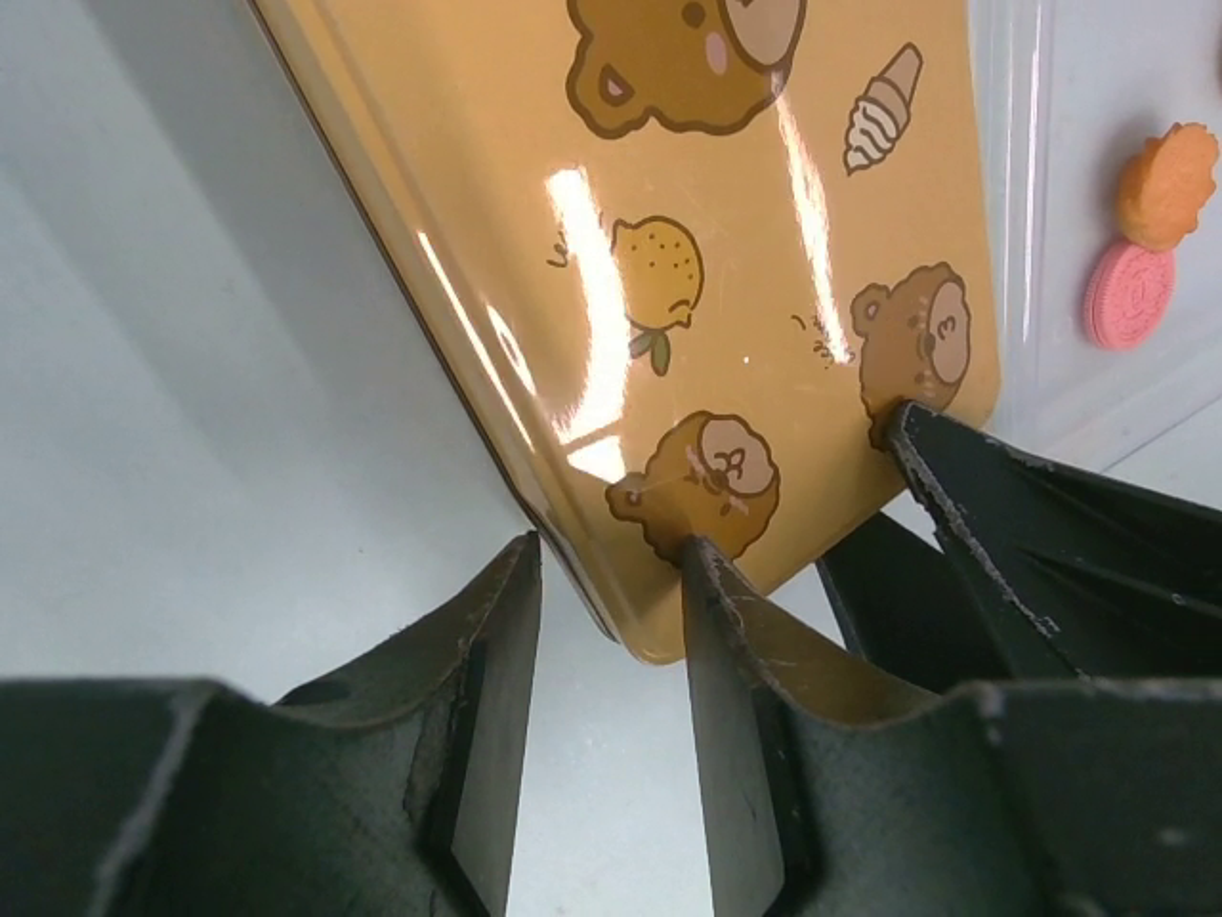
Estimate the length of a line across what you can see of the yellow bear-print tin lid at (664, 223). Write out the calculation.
Real span: about 12.1 cm
Edge pixels: (438, 344), (969, 62)
Span in the image = sqrt((969 - 438)^2 + (344 - 62)^2) = 601 px
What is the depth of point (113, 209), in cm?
14.1
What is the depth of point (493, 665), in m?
0.096
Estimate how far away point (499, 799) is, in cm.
10.1
